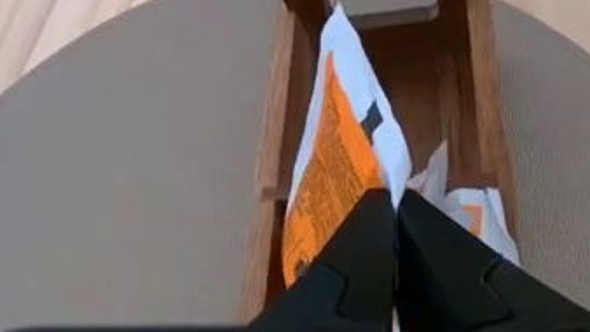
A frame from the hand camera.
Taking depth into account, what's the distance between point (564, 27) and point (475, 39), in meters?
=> Best guess: 0.074 m.
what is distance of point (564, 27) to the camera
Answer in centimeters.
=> Somewhere near 22.7 cm.
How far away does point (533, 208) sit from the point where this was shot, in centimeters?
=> The camera is 19.9 cm from point (533, 208).
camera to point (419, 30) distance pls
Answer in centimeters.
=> That's 21.3 cm.
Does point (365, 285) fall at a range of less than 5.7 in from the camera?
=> Yes.
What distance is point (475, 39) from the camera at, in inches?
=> I'd say 7.1 in.
